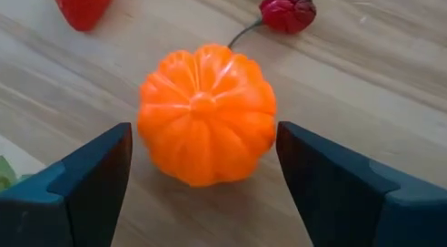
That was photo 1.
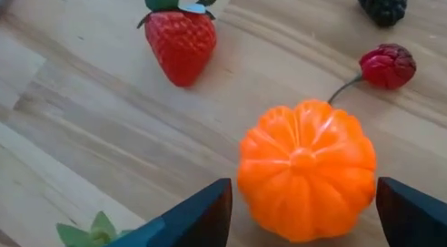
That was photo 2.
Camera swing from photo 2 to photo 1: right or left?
right
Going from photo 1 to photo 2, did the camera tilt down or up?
up
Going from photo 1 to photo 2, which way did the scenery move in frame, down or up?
down
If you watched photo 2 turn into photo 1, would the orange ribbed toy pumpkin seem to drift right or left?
left
